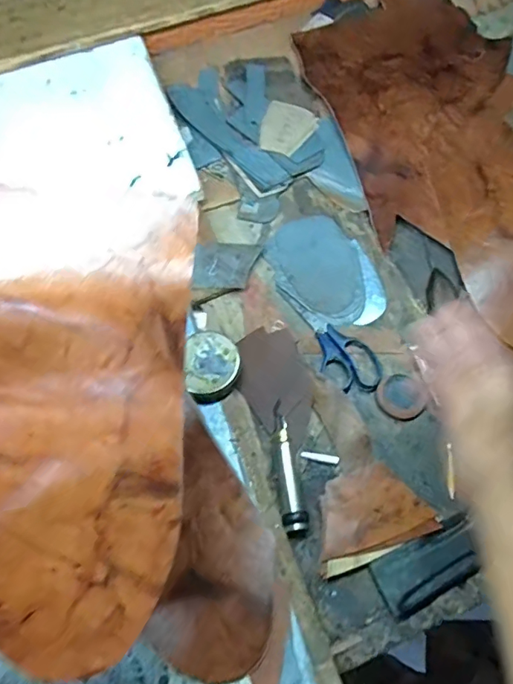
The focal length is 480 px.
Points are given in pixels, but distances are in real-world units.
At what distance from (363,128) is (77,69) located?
1.424ft

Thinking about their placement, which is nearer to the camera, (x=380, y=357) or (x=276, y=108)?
(x=380, y=357)

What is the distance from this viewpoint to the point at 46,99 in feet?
2.337

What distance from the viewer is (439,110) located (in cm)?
73.0

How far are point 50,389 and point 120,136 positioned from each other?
50.1cm

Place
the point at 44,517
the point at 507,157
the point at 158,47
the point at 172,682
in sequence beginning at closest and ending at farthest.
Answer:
the point at 44,517, the point at 172,682, the point at 507,157, the point at 158,47

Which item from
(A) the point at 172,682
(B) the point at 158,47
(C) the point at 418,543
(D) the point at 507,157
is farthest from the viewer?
(B) the point at 158,47

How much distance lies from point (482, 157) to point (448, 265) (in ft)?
0.595

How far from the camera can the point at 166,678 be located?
440mm

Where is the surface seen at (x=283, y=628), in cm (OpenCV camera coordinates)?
(2.5, 26.3, 44.4)

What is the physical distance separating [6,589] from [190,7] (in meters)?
0.819

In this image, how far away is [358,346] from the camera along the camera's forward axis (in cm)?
59.3

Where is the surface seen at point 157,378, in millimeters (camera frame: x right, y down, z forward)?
(-61, 22, 301)

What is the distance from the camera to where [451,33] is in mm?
795

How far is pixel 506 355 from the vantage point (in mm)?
382

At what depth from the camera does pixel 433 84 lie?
29.63 inches

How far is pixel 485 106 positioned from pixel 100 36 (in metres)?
0.591

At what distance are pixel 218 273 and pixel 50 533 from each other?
0.384 m

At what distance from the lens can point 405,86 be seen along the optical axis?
0.747 metres

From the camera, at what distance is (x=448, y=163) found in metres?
0.692

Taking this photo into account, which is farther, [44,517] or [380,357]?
[380,357]

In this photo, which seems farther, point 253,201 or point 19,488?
point 253,201

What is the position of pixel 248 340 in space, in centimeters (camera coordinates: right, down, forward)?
(-1.0, -0.2, 59.6)
